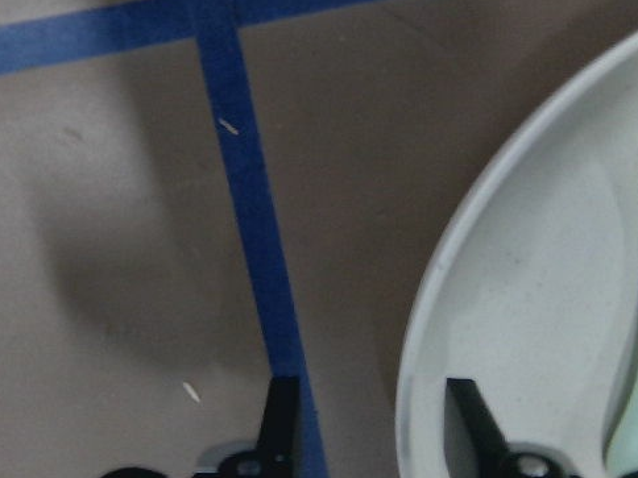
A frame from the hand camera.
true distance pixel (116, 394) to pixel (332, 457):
7.0 cm.
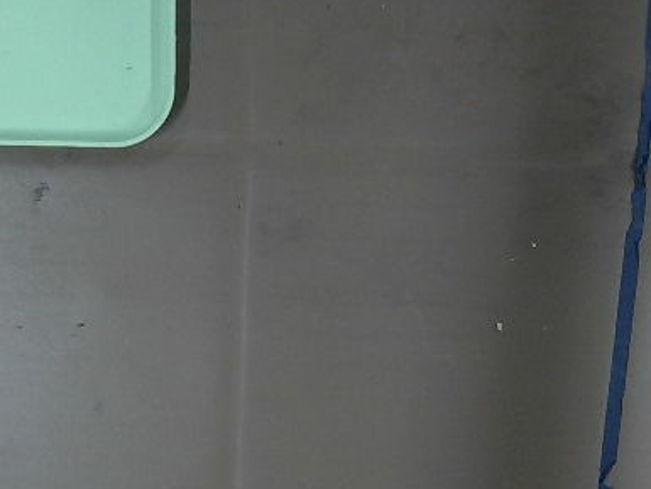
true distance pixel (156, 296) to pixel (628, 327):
29.1 cm.
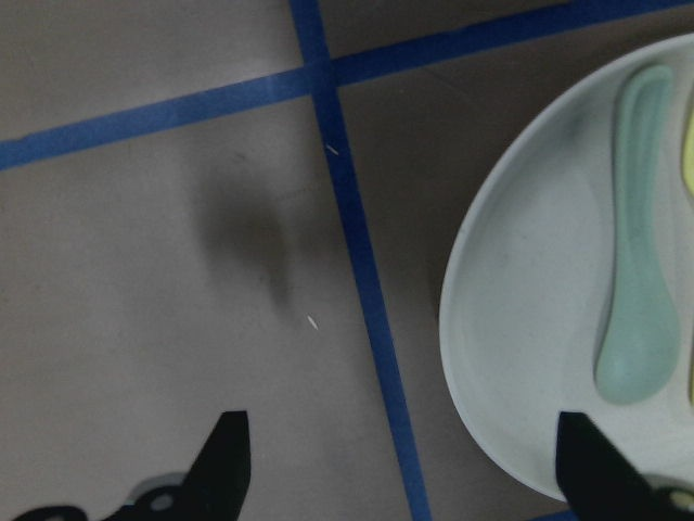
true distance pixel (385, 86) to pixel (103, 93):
9.9 cm.
